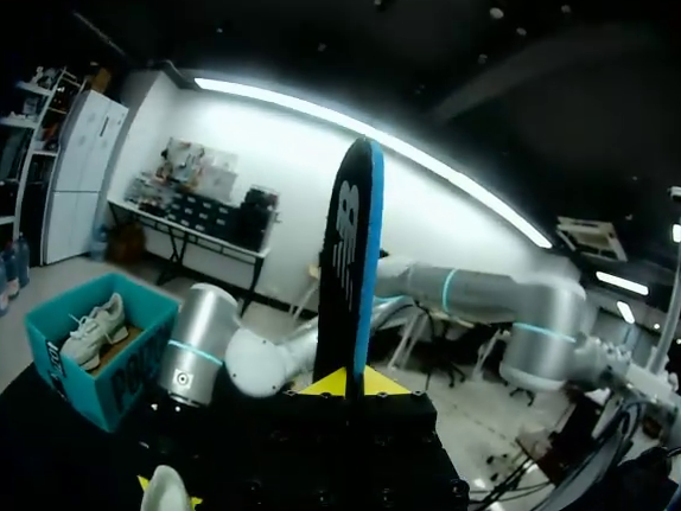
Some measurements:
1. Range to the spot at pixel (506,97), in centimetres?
186.7 centimetres.
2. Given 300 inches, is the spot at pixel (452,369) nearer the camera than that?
Yes.
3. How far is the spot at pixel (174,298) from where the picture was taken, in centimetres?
224.4 centimetres.
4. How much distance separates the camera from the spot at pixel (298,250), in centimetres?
307.4 centimetres.
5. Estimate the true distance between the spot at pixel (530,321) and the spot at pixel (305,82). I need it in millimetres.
3252 millimetres.
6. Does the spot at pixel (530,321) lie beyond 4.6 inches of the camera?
Yes.
